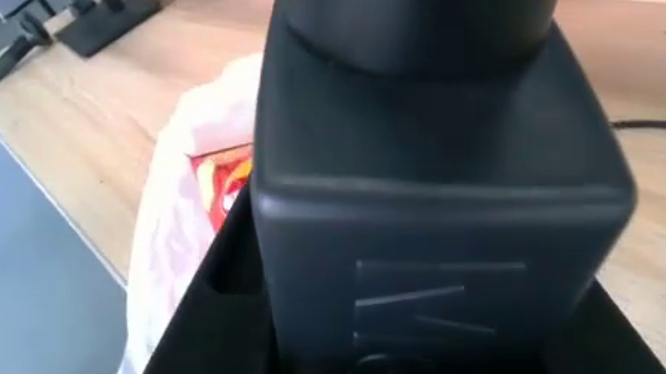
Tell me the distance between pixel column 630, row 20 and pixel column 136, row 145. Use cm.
~52.3 cm.
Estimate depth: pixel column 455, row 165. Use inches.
~2.0 in.
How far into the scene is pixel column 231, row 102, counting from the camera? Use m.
~0.350 m.
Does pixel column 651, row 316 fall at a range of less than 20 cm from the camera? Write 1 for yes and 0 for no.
0
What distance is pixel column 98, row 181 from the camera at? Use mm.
~521 mm.
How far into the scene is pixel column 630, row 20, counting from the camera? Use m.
~0.445 m.
